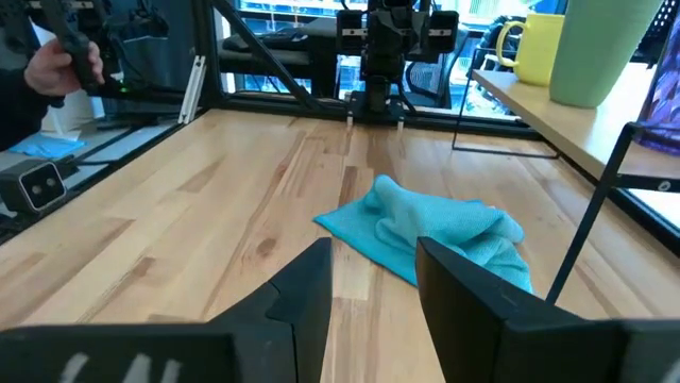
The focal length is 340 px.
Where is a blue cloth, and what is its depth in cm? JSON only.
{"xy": [380, 222], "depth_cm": 37.9}
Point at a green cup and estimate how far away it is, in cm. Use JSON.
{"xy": [606, 22], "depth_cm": 34.7}
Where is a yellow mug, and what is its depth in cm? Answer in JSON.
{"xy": [537, 52], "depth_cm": 48.7}
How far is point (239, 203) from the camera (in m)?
0.434
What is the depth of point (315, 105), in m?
0.746
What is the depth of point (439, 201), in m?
0.362
